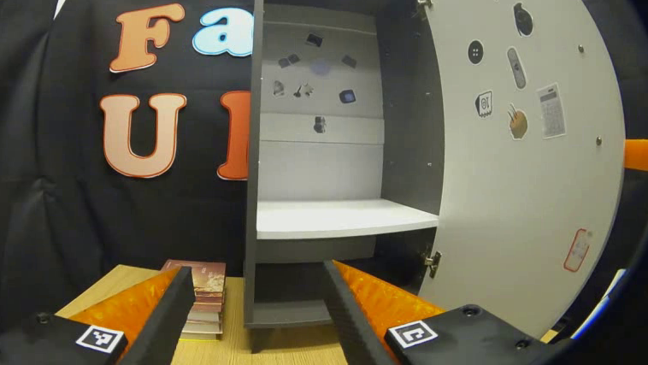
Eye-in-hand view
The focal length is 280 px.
Prompt: What is the distance between the white shelf at pixel (344, 219) and the grey cabinet at pixel (335, 89), measured point to point? Reply in plain English.
Response: Best guess: 19.5 centimeters.

Prompt: Roughly how far is point (47, 91) from point (228, 16) in the actual scene? Reply in plain English.
Response: About 39.3 centimeters apart.

Prompt: Which is farther away in this picture, the grey cabinet at pixel (335, 89) or the white shelf at pixel (344, 219)? Reply in plain English.
Response: The grey cabinet is the farther one.

Prompt: Give me the range from the camera to point (228, 16). Reply in plain English.
Response: Close to 36.6 centimeters.

Prompt: Which one is farther, camera-wise: point (236, 185) or point (271, 32)? Reply in plain English.
Response: Point (236, 185).

Prompt: What distance is point (47, 91) from the camera at? Reply in plain English.
Response: Point (47, 91) sits about 28.1 centimeters away.

Prompt: How far off is point (50, 264) from whoever took this picture? Reply in plain English.
Response: Its depth is about 31.8 centimeters.

